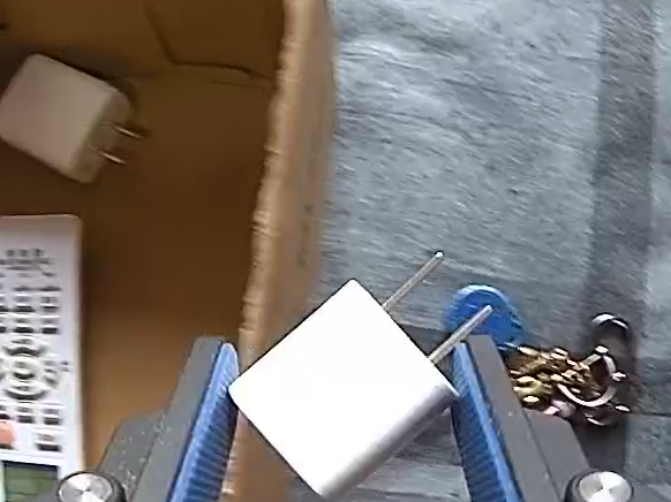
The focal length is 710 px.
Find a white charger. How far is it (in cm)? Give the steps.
Position in the image: (342, 392)
Endpoints: (317, 309), (421, 423)
Size in pixels = √((421 - 317)² + (423 - 309)²) = 154 px
Actual size ≈ 2.5 cm
Depth = focal length · actual size / size in pixels = 710 · 2.5 / 154 = 11.5 cm
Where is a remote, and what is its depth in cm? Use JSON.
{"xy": [28, 342], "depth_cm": 25.6}
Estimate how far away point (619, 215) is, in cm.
28.7
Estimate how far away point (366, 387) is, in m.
0.109
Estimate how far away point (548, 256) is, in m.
0.283
